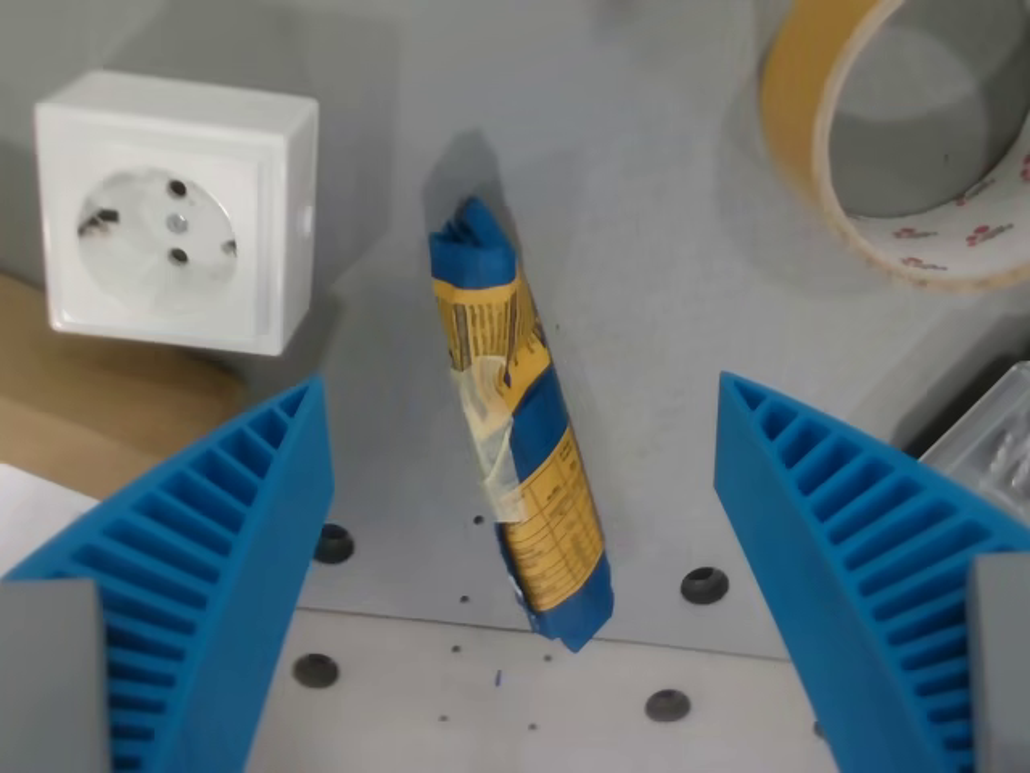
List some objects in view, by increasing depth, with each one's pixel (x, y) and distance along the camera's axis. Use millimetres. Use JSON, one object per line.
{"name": "white power socket", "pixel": [174, 211], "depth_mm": 261}
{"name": "brown cardboard box", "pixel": [90, 416], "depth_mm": 268}
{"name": "brown tape roll", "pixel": [977, 240], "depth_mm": 274}
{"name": "blue yellow rolled wrapper", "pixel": [549, 533], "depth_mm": 311}
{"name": "clear plastic box", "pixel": [987, 450], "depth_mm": 318}

